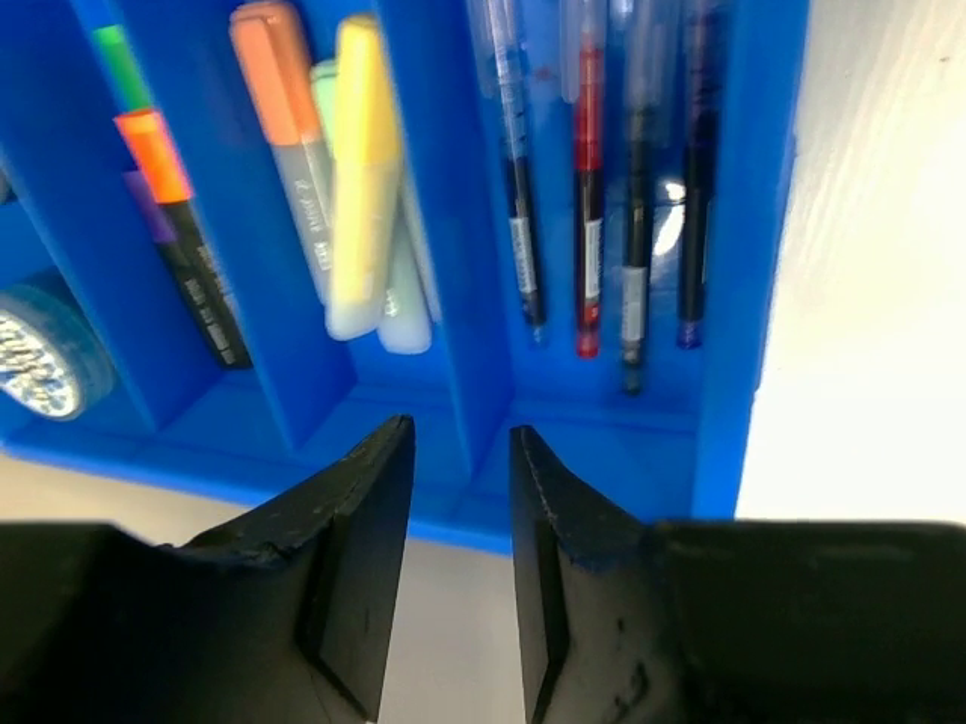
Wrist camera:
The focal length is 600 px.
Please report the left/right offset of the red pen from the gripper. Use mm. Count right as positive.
36
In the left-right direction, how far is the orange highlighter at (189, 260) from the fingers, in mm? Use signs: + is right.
-129
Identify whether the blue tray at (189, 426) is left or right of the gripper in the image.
left
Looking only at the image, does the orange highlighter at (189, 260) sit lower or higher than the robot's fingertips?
higher
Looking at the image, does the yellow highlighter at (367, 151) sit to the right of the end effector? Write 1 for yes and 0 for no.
0
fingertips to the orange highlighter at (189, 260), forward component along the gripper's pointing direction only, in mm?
125
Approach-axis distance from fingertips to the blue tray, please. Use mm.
76
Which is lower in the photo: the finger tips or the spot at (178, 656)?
the spot at (178, 656)
